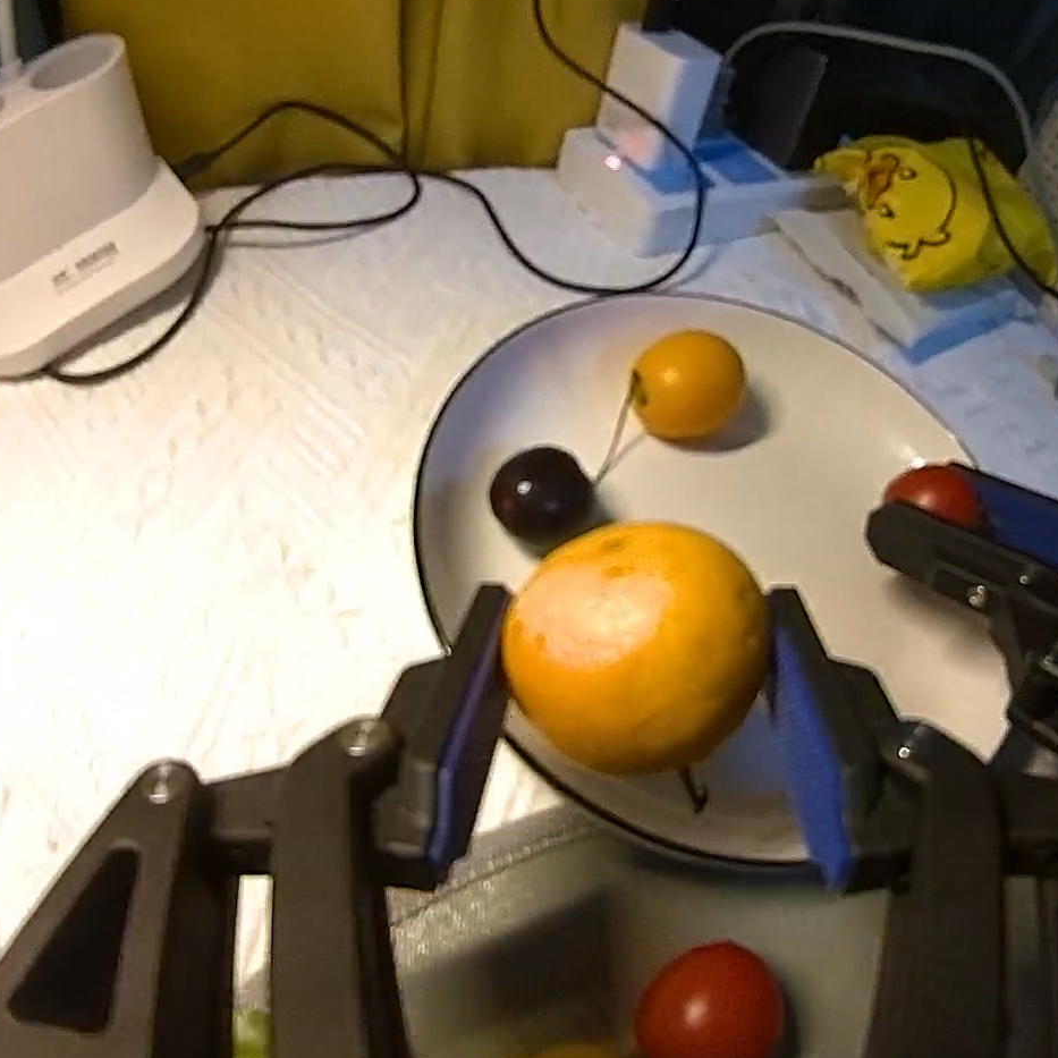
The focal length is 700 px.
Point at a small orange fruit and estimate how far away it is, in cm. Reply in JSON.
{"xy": [634, 651], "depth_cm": 9.1}
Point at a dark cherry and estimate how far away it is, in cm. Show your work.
Pixel: (539, 492)
Edges: (501, 523), (580, 467)
Size in pixels = sqrt((580 - 501)^2 + (523 - 467)^2) = 97 px
True size: about 2.4 cm
Distance from the camera = focal length * true size / size in pixels = 700 * 2.4 / 97 = 17.3 cm
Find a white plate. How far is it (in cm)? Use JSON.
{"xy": [785, 487], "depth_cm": 21.7}
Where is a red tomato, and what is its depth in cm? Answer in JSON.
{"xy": [709, 1014], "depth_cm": 9.6}
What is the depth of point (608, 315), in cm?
21.4
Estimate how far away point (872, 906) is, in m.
0.138
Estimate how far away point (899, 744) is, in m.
0.075
